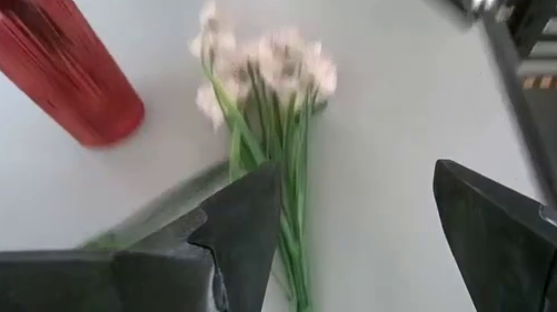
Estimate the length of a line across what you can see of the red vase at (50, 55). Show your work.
True size ≈ 5.2 cm
Edges: (19, 87), (86, 20)
Size in the image = sqrt((86 - 19)^2 + (87 - 20)^2) = 95 px
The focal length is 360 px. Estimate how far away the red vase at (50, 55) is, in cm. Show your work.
Depth = focal length * true size / size in the image = 360 * 5.2 / 95 = 19.7 cm
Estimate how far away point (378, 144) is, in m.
0.250
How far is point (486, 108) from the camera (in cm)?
26.3
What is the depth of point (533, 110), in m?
0.259
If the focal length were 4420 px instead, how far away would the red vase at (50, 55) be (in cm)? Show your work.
Depth = focal length * true size / size in the image = 4420 * 5.2 / 95 = 241.9 cm
